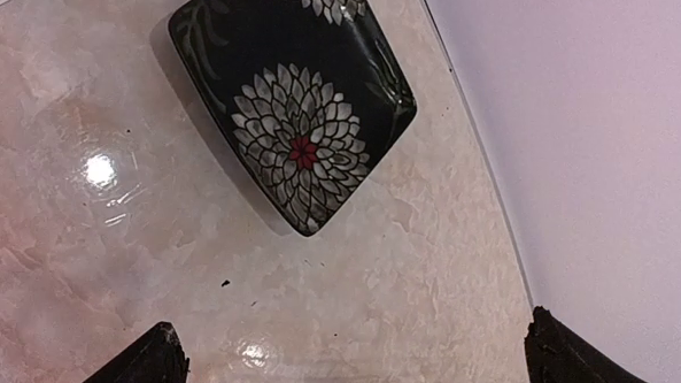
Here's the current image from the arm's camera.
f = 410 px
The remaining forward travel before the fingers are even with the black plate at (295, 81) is 25 cm.
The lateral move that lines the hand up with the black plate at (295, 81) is 4 cm to the left.
